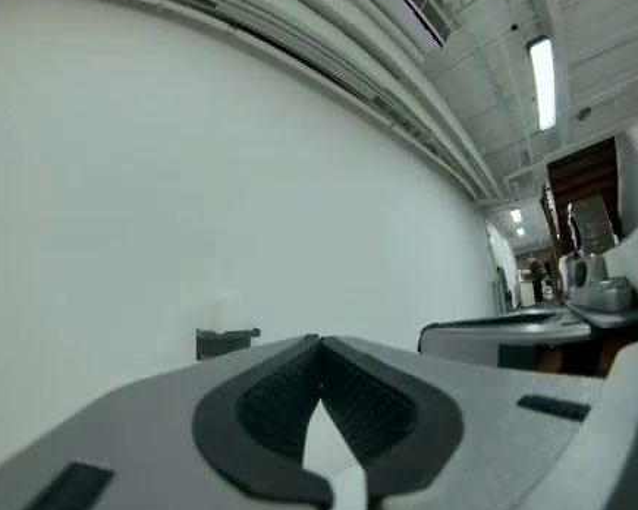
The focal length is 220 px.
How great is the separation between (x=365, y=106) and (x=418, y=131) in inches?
29.47

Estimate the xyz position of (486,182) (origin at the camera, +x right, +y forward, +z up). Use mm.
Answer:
(2407, 2606, 996)

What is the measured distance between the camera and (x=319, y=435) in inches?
27.60

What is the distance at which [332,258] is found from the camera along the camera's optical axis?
0.99m

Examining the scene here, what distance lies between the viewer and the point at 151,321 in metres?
0.53

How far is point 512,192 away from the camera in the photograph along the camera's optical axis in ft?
9.78

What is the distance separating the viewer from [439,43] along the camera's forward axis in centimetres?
96.4

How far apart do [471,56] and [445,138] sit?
819 mm

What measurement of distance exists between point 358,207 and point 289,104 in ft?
2.27

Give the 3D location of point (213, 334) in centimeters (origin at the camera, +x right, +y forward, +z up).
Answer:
(-30.1, 59.1, -23.4)

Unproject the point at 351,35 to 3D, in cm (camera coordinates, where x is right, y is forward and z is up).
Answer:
(19.8, 97.7, 134.6)

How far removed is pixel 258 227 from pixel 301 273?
0.24 meters

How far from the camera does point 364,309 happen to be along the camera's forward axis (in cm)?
104.7

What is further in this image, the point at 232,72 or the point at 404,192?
the point at 404,192

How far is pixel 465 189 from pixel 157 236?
377.6cm

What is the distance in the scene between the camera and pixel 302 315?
83.7 cm

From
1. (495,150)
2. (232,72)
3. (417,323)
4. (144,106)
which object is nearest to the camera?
(144,106)

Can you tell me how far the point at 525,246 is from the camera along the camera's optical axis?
3783mm

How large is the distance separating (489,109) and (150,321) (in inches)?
125.12

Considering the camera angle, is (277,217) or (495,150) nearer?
(277,217)

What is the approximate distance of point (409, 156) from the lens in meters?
1.87

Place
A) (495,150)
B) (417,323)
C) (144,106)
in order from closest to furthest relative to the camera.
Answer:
(144,106) < (417,323) < (495,150)

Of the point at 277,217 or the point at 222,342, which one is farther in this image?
the point at 277,217
